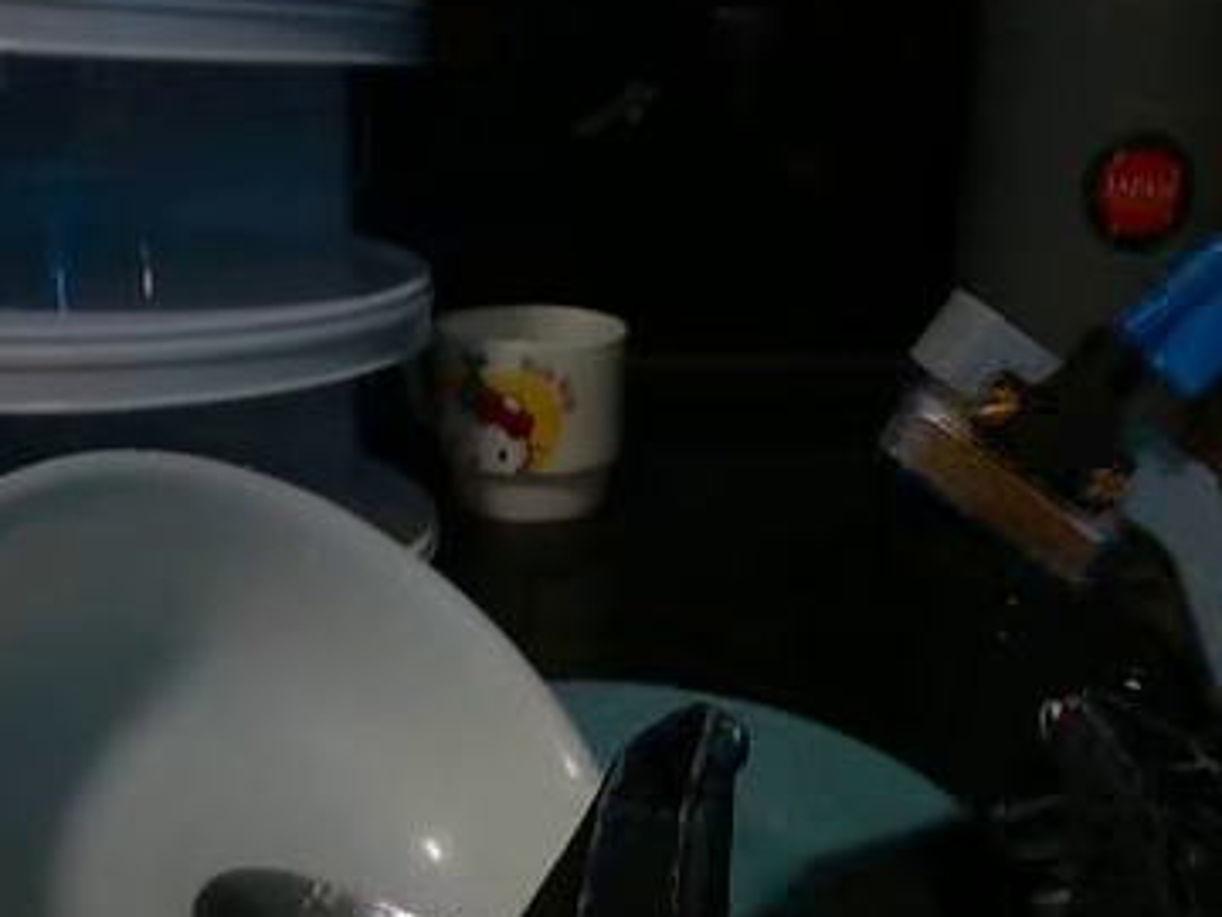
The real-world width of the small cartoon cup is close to 7.7cm.
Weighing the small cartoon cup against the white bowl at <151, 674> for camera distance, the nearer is the white bowl.
